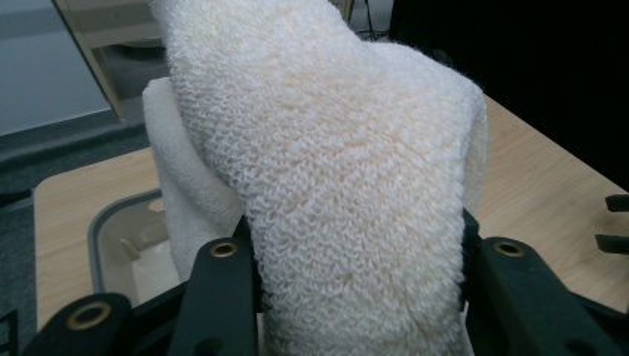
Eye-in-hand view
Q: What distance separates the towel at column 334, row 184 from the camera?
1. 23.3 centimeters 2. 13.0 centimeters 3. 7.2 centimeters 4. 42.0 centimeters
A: 3
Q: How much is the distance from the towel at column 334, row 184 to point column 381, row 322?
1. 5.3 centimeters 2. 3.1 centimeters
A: 2
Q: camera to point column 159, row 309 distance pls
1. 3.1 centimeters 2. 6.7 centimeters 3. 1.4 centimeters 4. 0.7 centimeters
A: 2
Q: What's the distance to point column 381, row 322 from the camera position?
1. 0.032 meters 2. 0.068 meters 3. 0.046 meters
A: 2
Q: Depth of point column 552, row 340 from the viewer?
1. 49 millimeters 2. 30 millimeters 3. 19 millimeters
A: 1
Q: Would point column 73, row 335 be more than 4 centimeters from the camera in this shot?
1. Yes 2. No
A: 1
